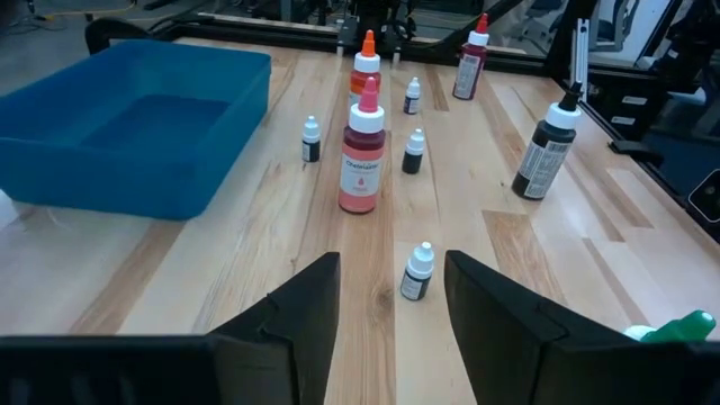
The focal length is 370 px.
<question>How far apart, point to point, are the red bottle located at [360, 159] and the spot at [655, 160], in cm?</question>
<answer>43.5cm</answer>
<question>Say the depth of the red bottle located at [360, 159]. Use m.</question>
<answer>0.301m</answer>
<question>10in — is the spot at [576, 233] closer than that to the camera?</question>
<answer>no</answer>
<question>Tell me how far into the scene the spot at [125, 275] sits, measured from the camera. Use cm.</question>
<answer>26.1cm</answer>
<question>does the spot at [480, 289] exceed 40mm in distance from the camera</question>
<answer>yes</answer>
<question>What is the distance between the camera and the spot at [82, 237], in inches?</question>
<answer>11.2in</answer>
